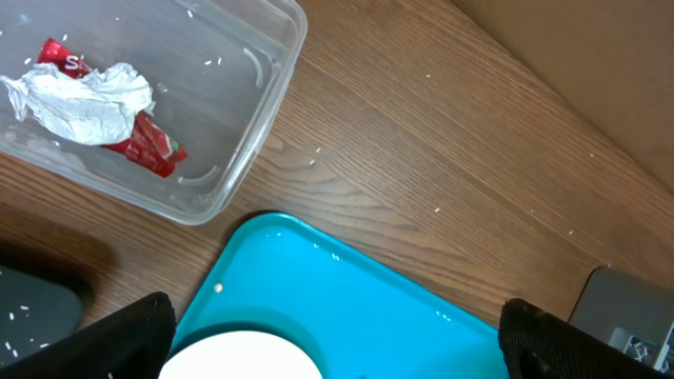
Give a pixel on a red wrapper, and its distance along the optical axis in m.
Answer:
[153, 147], 0.298 m

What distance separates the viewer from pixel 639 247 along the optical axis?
51.0 centimetres

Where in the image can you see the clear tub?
(263, 125)

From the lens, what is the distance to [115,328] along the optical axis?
0.235 ft

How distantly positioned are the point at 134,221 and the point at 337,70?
25.7cm

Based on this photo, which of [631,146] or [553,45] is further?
[631,146]

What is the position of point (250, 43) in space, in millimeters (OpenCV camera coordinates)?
(-90, -149, 345)

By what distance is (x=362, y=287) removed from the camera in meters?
0.39

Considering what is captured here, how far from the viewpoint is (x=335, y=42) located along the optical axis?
1.221 ft

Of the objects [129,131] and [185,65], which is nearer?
[129,131]

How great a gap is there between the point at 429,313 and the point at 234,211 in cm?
25.9

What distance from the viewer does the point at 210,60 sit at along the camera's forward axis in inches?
13.23

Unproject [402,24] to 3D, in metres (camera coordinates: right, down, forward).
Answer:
(0.074, -0.191, 0.392)

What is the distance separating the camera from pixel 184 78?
1.084ft

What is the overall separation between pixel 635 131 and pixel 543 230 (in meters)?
0.17

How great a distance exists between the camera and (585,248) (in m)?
0.48

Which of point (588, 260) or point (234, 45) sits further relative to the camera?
point (588, 260)

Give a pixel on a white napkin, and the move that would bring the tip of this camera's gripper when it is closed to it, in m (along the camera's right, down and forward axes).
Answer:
(91,100), offset (-0.192, -0.104, 0.169)

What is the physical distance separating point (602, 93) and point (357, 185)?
32.2 centimetres

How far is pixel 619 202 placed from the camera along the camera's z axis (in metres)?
0.49
